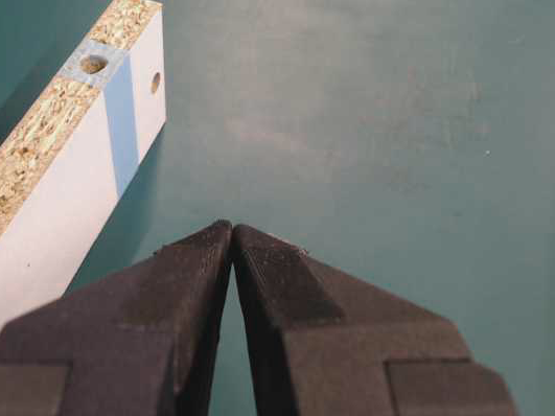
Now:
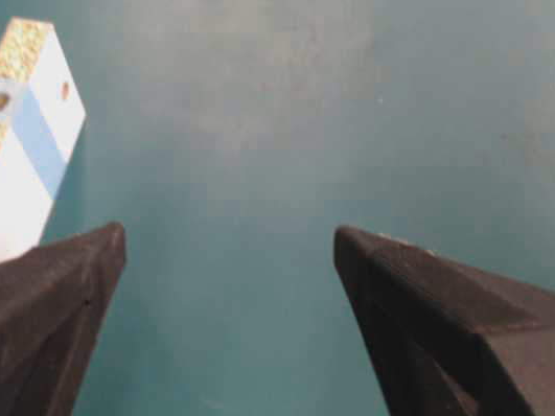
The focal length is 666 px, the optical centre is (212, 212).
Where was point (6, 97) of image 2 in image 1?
[102, 63]
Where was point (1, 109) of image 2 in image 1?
[95, 72]
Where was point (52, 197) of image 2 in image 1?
[119, 194]
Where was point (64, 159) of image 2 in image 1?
[138, 158]
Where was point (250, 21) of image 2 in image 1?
[349, 58]
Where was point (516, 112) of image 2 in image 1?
out of view
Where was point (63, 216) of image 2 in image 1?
[126, 218]
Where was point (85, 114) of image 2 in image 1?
[165, 118]
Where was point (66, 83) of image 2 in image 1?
[158, 74]
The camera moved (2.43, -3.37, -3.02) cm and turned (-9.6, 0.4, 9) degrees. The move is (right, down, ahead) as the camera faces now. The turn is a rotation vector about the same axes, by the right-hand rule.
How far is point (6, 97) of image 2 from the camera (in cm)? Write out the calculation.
In image 1: (102, 63)
Lens distortion: small
With the camera's turn undone = (102, 63) rotated by (9.6, -0.4, -9) degrees = (59, -39)
Disparity in y = -39 - 97 = -136 px
Pixels from centre = -39 - 212 = -251 px
Depth = (focal length * move down - pixels from centre * move ahead) / disparity = (666 * (-3.37) - (-251) * (-3.02)) / (-136) = (-2244.42 - 758.02) / (-136) = -3002.44 / (-136) = 22.1 cm
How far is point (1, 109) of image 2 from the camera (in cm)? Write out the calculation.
In image 1: (95, 72)
Lens distortion: small
With the camera's turn undone = (95, 72) rotated by (9.6, -0.4, -9) degrees = (54, -28)
Disparity in y = -28 - 109 = -137 px
Pixels from centre = -28 - 212 = -240 px
Depth = (focal length * move down - pixels from centre * move ahead) / disparity = (666 * (-3.37) - (-240) * (-3.02)) / (-137) = (-2244.42 - 724.8) / (-137) = -2969.22 / (-137) = 21.7 cm
